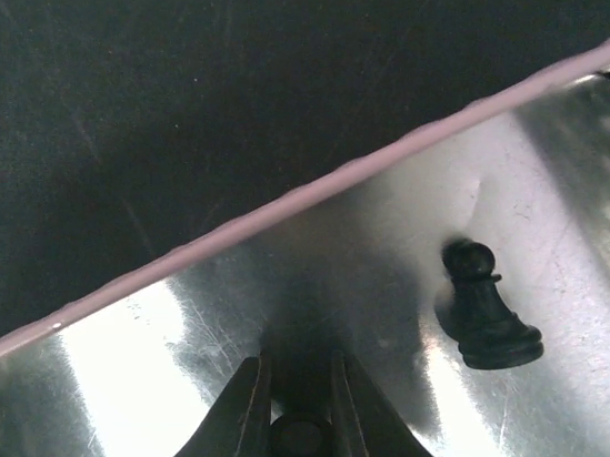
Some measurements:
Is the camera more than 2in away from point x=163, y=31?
yep
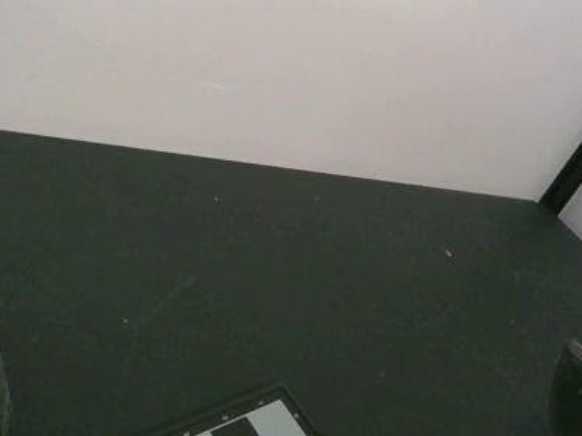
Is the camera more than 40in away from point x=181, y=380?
nope
